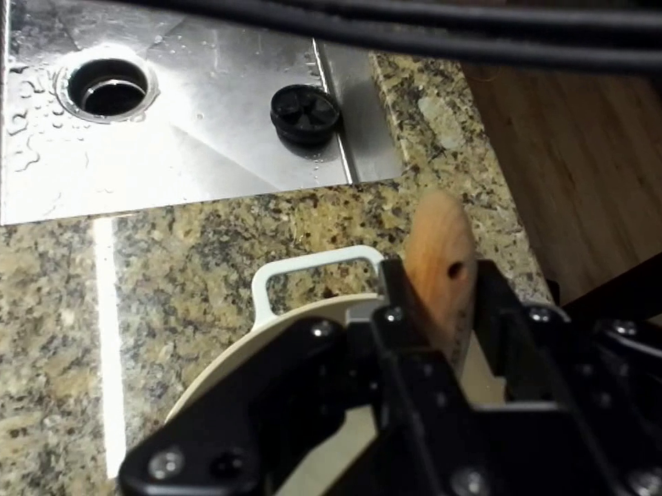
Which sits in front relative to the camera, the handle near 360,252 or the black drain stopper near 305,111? The handle
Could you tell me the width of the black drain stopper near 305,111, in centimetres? 8.5 cm
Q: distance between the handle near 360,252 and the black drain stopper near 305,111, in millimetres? 363 mm
